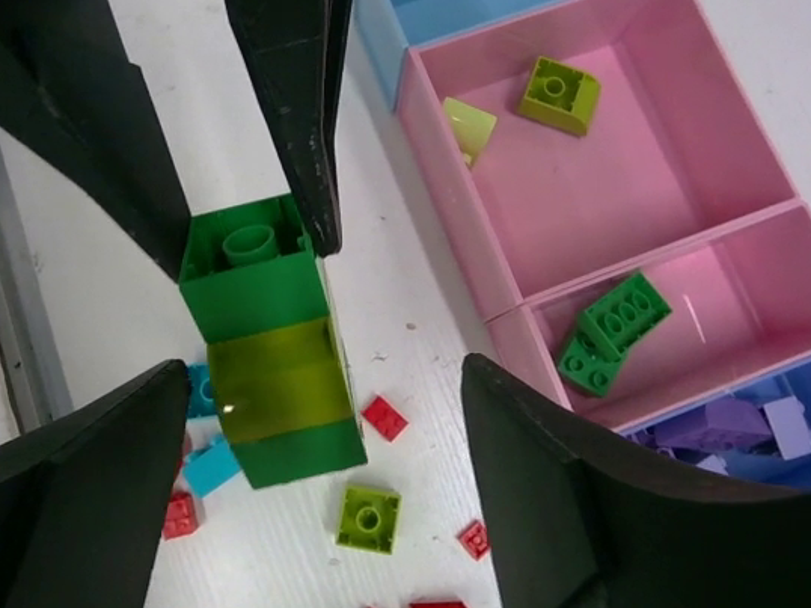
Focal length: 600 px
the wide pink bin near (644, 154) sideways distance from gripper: 20.1 centimetres to the right.
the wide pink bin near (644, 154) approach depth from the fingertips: 23.5 centimetres.
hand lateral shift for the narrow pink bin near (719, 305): 24.0 centimetres to the right.
